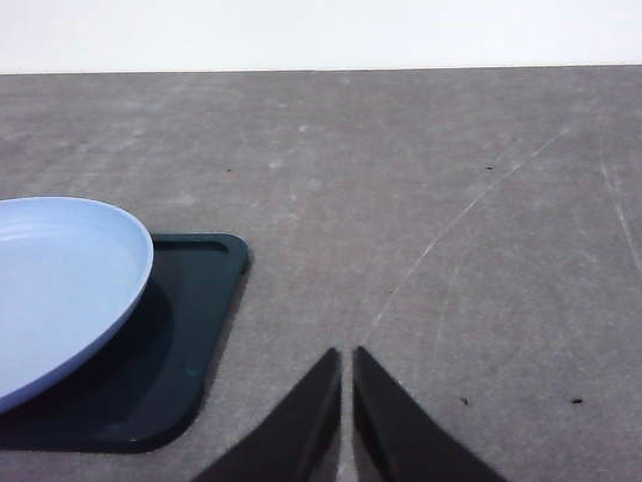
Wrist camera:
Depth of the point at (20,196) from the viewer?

45.1 centimeters

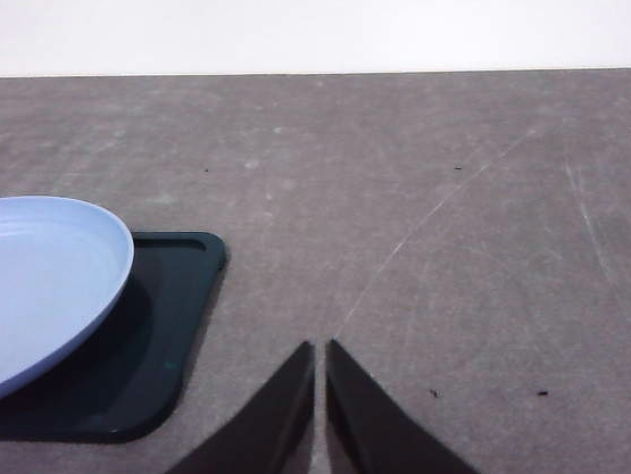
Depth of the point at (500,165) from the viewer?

46.6 centimeters

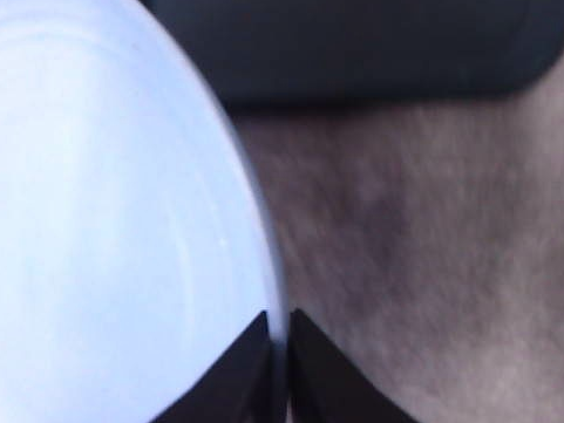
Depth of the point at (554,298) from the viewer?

16.6 centimeters

